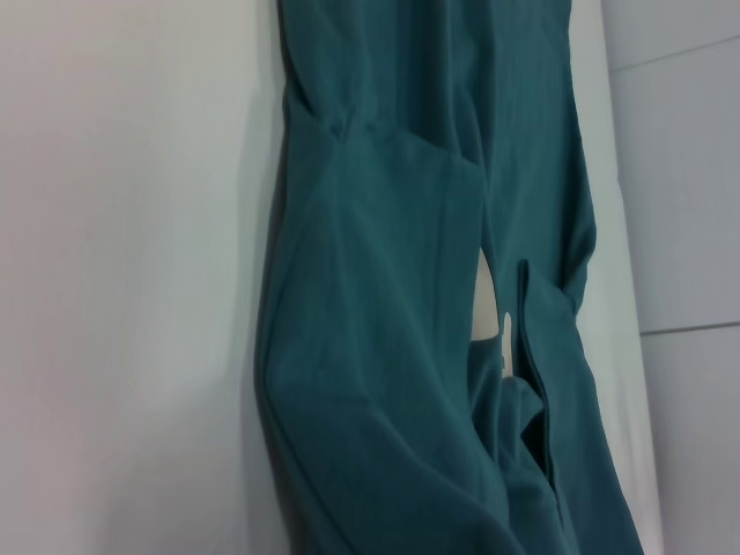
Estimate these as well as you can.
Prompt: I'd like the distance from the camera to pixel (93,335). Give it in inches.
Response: approx. 6.0 inches

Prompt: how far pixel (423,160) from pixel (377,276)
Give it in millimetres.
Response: approx. 74 millimetres

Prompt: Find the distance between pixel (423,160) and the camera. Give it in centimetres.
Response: approx. 29.2 centimetres

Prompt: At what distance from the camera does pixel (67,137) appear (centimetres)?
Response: approx. 15.4 centimetres

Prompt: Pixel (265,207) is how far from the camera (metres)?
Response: approx. 0.215 metres

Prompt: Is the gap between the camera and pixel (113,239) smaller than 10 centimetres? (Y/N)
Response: N

